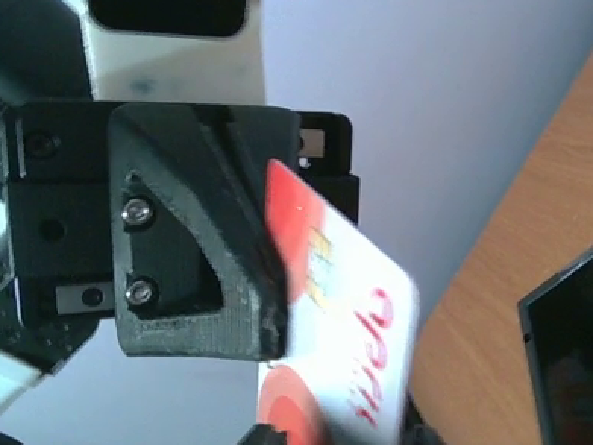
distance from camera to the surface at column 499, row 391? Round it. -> Depth: 52 cm.
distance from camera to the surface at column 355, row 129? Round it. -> Depth: 68 cm.
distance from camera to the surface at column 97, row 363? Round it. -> Depth: 71 cm.
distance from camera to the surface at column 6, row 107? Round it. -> Depth: 22 cm.
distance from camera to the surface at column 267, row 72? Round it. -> Depth: 66 cm.
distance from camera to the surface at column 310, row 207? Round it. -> Depth: 9 cm.
